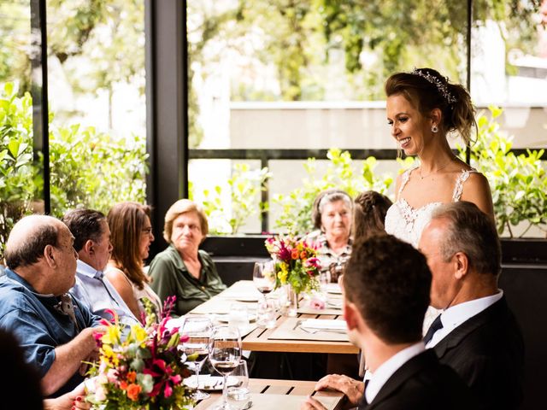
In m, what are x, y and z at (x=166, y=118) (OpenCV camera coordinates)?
(-0.86, -0.70, 6.30)

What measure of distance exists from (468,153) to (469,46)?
84 cm

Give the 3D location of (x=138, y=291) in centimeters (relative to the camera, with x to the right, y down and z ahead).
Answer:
(-73, 47, 422)

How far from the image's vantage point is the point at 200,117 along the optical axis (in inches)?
258

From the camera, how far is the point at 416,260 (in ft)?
5.62

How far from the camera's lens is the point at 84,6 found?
17.6 ft

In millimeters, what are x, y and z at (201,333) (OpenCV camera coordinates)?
(-231, 411, 2506)

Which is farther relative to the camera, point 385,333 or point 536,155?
point 536,155

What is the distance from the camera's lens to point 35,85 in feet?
13.8

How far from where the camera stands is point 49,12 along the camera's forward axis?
4820 mm

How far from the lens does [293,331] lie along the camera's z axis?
12.4 ft

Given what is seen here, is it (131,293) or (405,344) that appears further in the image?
(131,293)

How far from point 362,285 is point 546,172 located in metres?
4.62

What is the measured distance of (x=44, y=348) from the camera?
274cm

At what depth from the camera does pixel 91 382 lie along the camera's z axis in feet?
7.43

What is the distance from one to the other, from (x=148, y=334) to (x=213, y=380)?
0.84 m

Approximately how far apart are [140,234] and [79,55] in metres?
1.61

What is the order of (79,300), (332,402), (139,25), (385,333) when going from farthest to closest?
(139,25) > (79,300) > (332,402) > (385,333)

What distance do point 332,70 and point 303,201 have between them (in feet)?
3.70

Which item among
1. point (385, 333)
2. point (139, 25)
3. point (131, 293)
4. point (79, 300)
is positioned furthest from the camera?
point (139, 25)

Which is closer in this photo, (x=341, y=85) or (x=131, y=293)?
(x=131, y=293)

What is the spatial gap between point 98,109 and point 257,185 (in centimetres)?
158

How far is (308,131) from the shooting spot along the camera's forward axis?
21.6 feet
